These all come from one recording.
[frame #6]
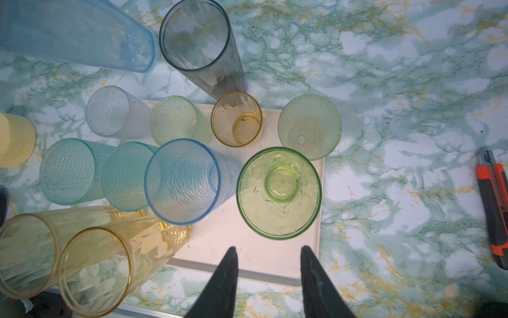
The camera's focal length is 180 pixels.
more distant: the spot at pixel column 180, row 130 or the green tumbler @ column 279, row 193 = green tumbler @ column 279, row 193
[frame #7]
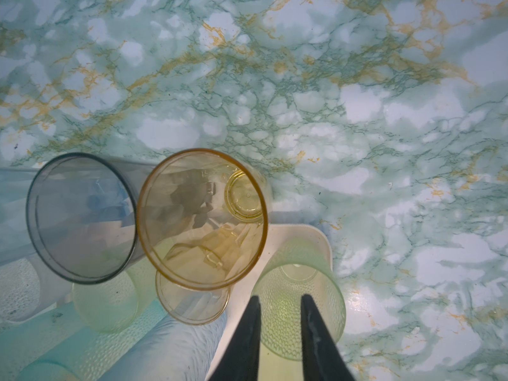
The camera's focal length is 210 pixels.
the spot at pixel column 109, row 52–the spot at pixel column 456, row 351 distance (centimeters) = 55.7
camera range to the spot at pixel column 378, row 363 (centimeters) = 25.6
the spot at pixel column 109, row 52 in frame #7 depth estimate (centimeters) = 29.8
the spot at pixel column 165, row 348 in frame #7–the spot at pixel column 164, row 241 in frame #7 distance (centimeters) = 10.7
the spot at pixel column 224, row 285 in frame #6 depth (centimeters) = 6.6
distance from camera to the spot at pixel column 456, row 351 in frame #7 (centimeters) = 23.3
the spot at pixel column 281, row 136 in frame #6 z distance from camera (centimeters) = 21.8
